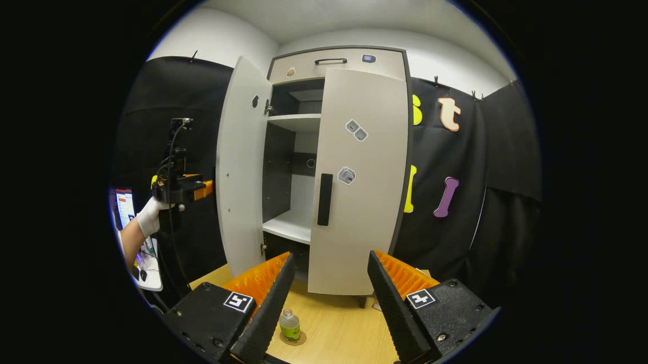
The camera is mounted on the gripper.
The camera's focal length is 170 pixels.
What's the length of the vector from point 343,299 to point 378,143?
a. 1.89 m b. 1.15 m c. 3.09 m d. 0.70 m
d
What's the length of the vector from point 304,313 to point 275,225?
a. 0.21 m b. 0.44 m c. 0.10 m d. 0.05 m
b
What's the length of the vector from point 355,306 to point 253,286?
a. 0.45 m b. 0.69 m
b
Tell me the distance from the viewpoint to point 355,306.
a. 1.11 m b. 0.52 m c. 2.40 m
b
In this picture, how far from the camera is point 439,112?
a. 0.84 m b. 0.40 m
a
What distance separates point 275,225 from the camera?
a. 0.66 m b. 1.39 m
a
